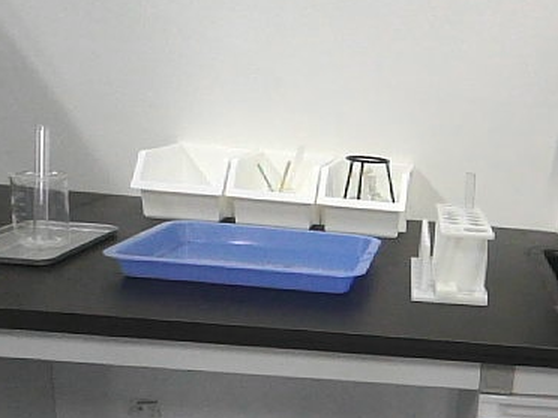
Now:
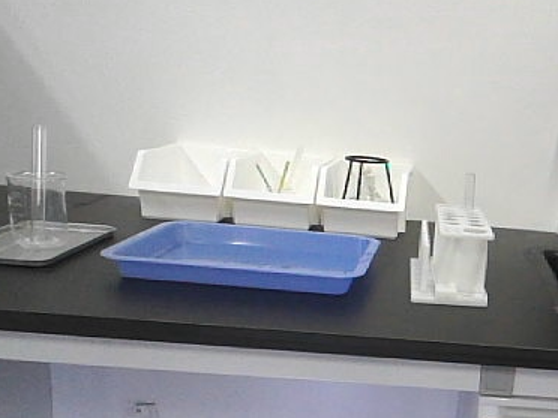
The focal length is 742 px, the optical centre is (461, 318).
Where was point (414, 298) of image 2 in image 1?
[415, 297]
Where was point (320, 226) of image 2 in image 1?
[321, 226]
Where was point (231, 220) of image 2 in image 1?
[233, 220]
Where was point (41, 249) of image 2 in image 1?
[44, 248]
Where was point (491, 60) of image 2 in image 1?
[491, 60]
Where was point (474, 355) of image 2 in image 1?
[474, 354]
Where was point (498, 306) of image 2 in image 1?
[498, 304]
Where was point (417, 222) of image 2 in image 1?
[418, 222]
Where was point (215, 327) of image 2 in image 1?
[217, 325]
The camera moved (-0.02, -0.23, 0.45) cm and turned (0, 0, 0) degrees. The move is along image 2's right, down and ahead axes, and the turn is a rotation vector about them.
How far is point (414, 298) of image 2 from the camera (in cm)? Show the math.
In image 1: (415, 297)
Lens distortion: small
With the camera's turn undone = (415, 297) rotated by (0, 0, 0) degrees = (415, 297)
Shift in x = 415 - 414 = 1 px, too small to triangulate
Depth ~ 95.3 cm
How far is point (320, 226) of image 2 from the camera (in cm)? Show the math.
In image 1: (321, 226)
Lens distortion: small
With the camera's turn undone = (321, 226) rotated by (0, 0, 0) degrees = (321, 226)
Shift in x = 321 - 320 = 1 px, too small to triangulate
Depth ~ 133.9 cm
